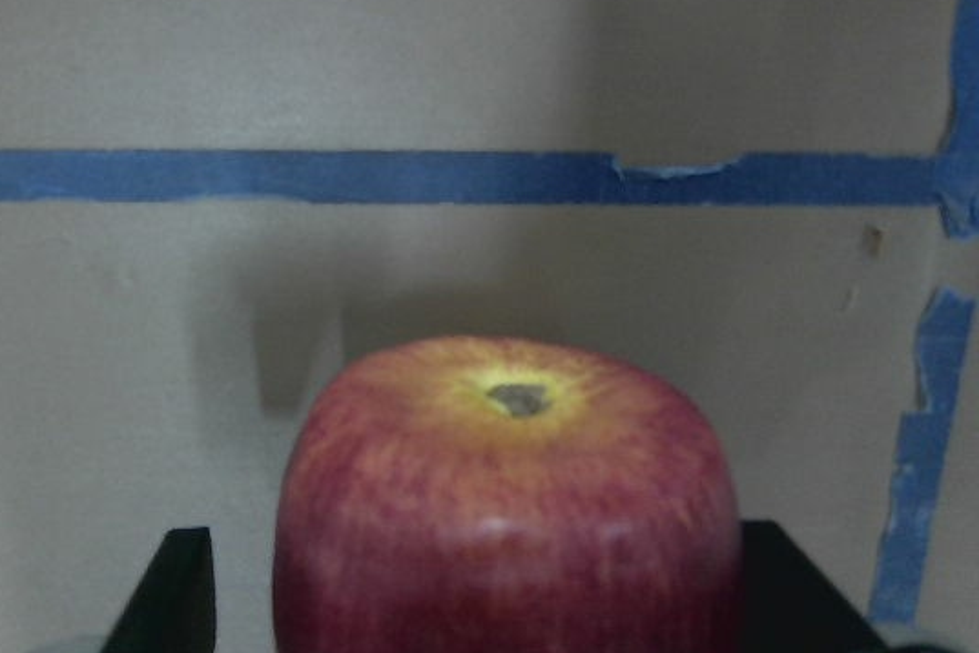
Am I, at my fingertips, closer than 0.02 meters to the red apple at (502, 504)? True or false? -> False
